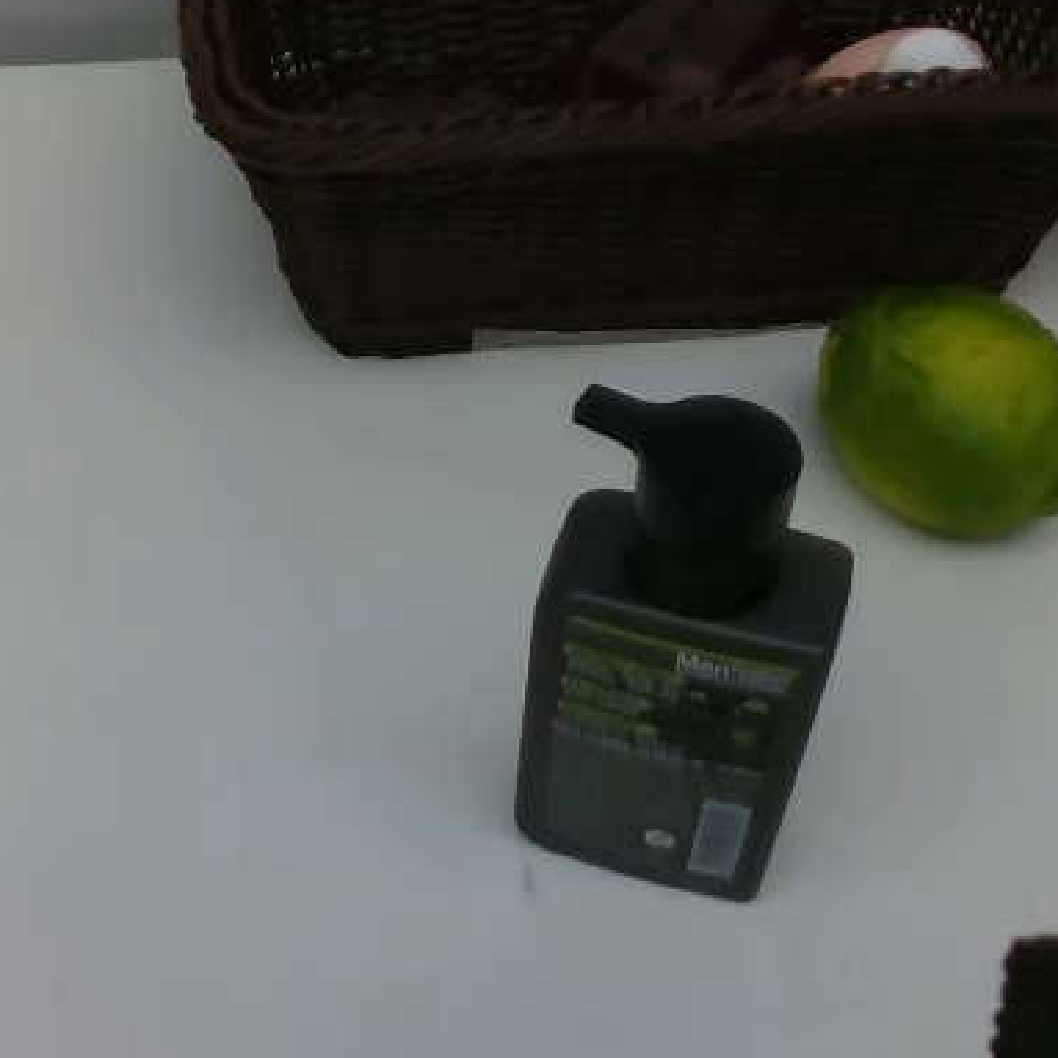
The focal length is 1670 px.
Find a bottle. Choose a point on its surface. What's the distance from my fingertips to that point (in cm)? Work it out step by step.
Where the fingertips would meet: pixel (442, 1001), depth ~ 12.4 cm
Bottle: pixel (691, 611), depth ~ 34.5 cm
Ahead = object depth - fingertip depth = 34.5 - 12.4 = 22.1 cm
Right of the fingertips ~ 5.7 cm
Down from the fingertips ~ -2.6 cm
Distance = sqrt(ahead**2 + right**2 + down**2) = sqrt(22.1**2 + 5.7**2 + (-2.6)**2) = 23.0 cm
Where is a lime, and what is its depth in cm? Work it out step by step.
Location: (954, 401)
Edges: (957, 288), (957, 534)
Size in the image = 534 - 288 = 246 px
Actual size ~ 7.0 cm
Distance from the camera = focal length * actual size / size in the image = 1670 * 7.0 / 246 = 47.5 cm
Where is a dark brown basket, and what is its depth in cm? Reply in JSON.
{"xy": [377, 64], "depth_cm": 61.3}
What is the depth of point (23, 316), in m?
0.549
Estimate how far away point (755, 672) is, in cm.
34.9
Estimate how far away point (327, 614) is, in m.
0.472
